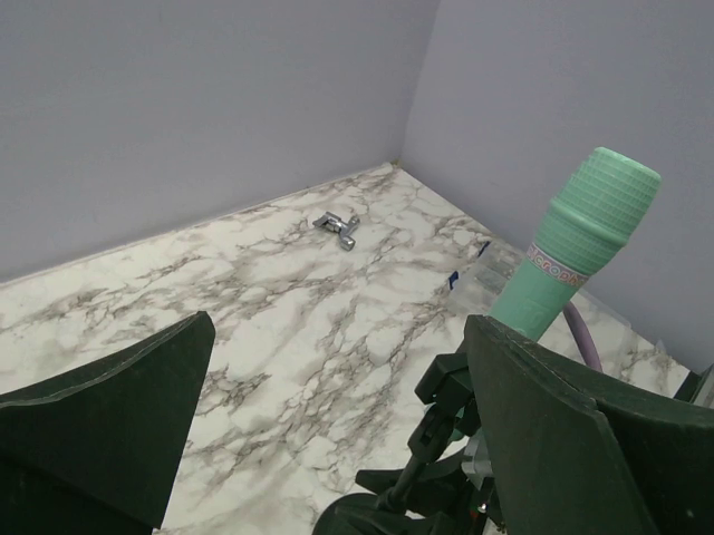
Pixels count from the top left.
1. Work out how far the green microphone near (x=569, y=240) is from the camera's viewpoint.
23.2 centimeters
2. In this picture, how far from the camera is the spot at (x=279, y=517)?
44.8 centimeters
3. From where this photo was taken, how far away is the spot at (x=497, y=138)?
85.9 centimeters
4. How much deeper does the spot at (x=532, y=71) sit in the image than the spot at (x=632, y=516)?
69.4 centimeters
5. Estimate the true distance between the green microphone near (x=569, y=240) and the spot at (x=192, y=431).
45.0 centimeters
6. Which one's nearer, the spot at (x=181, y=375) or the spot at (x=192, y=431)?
The spot at (x=181, y=375)
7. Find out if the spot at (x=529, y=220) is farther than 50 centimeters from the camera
Yes
